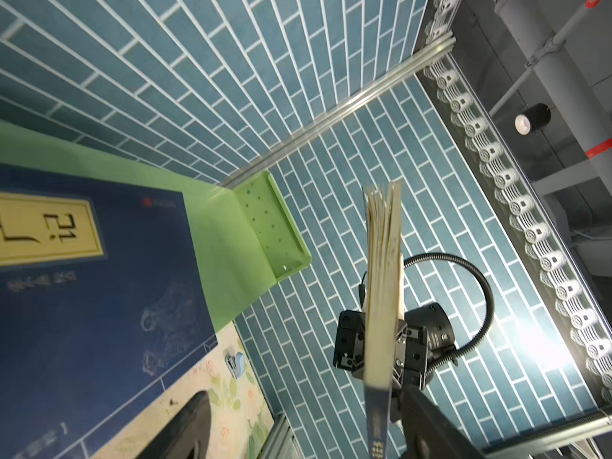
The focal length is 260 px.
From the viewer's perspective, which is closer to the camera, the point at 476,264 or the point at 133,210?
the point at 133,210

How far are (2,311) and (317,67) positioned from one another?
0.685 m

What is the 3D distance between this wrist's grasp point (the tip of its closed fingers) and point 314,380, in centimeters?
81.3

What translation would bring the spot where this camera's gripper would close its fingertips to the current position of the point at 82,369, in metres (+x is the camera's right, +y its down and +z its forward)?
(-0.106, 0.004, 0.029)

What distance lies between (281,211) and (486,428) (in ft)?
2.661

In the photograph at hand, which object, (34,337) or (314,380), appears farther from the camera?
(314,380)

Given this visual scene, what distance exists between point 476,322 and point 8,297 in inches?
34.88

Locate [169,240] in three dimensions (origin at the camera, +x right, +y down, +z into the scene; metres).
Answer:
(-0.108, 0.009, 0.203)

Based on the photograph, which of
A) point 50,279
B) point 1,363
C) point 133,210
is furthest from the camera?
point 133,210

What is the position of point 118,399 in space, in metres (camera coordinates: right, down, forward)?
(-0.098, 0.083, 0.129)

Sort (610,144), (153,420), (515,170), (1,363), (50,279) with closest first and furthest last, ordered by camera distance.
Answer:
(1,363)
(50,279)
(153,420)
(515,170)
(610,144)

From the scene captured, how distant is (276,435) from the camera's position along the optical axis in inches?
28.11

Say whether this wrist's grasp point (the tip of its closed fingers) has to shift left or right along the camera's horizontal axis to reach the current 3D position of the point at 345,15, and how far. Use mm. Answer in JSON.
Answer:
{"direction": "right", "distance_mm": 81}

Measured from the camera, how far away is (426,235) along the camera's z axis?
0.758m

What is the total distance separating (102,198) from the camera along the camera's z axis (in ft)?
0.515

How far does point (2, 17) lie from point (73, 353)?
432 millimetres

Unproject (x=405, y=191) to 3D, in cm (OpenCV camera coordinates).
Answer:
(29.7, -10.2, 78.3)

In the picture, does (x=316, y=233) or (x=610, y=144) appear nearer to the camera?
(x=316, y=233)

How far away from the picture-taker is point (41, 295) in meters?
0.113

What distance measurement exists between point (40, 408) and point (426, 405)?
0.487 feet

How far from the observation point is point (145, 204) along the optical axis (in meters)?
0.188

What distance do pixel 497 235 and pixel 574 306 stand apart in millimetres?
252

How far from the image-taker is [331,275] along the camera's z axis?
2.665 ft

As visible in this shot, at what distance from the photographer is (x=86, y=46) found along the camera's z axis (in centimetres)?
38.7

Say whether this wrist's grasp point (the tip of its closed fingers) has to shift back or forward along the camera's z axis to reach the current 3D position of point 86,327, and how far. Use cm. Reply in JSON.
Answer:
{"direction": "forward", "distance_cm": 3.7}

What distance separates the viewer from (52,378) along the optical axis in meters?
0.106

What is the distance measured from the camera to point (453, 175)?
754mm
